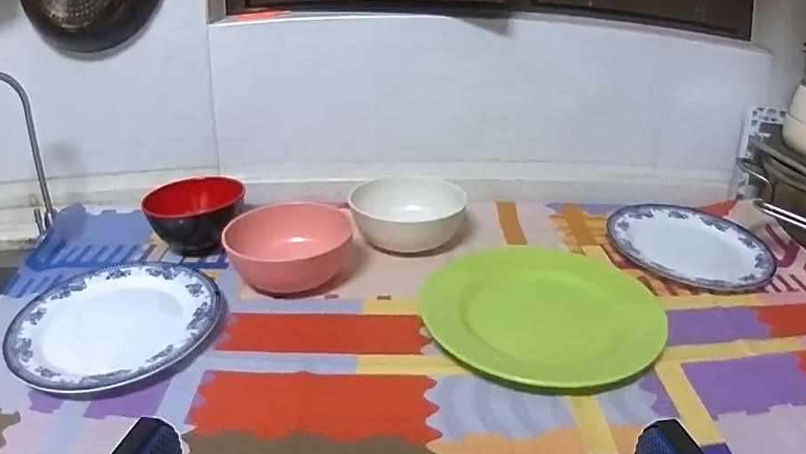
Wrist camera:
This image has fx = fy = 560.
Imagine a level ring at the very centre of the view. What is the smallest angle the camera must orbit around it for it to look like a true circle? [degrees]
Approximately 66°
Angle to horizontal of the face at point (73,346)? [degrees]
Approximately 1°
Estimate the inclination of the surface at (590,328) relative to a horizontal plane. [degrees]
Approximately 6°
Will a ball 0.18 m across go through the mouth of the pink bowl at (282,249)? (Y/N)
N
